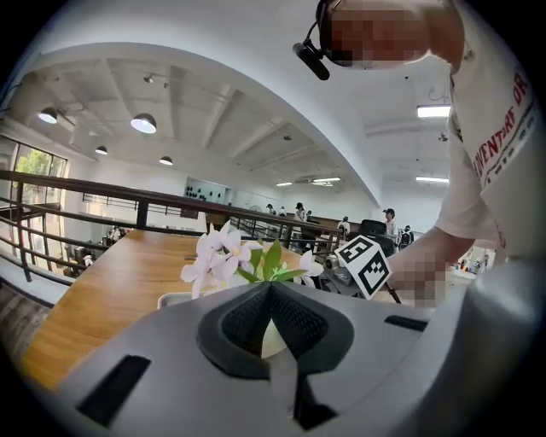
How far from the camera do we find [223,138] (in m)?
4.67

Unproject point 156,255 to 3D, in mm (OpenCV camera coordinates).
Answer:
(-426, 136, 378)

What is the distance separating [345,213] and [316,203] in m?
1.61

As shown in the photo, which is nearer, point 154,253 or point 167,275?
point 167,275

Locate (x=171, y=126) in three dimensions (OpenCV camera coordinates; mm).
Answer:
(-3755, -3524, 3536)

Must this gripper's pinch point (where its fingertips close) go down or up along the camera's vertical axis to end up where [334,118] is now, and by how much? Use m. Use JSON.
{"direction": "up", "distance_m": 1.717}

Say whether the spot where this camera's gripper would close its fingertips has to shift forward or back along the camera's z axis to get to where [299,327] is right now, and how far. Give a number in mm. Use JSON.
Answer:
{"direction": "back", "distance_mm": 42}

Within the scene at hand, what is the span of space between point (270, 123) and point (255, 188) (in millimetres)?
3704

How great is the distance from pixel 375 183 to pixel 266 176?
17.301 ft

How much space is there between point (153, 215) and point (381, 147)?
8.85m

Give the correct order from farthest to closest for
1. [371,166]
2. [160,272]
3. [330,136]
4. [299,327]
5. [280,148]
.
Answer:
[280,148]
[371,166]
[330,136]
[160,272]
[299,327]

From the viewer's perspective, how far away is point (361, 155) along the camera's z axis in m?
2.43

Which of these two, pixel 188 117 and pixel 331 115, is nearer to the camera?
pixel 331 115

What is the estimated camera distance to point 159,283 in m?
0.25

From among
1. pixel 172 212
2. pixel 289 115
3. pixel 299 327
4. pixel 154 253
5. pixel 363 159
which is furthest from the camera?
pixel 172 212

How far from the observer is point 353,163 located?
214.8 cm

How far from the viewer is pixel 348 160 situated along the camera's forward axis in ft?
6.50

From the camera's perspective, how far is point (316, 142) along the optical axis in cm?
165.8

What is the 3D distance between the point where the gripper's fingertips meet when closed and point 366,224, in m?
1.69

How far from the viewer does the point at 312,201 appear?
6765mm

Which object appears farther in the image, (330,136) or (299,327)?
(330,136)

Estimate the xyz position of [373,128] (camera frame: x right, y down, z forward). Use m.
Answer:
(2.589, -2.299, 2.333)

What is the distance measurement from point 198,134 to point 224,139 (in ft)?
3.81

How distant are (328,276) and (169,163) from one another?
20.049 ft

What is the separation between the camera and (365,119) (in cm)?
225.3

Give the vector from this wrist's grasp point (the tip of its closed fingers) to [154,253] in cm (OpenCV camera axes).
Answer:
(-45.8, 7.8, 28.2)

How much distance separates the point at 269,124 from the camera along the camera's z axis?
3536 millimetres
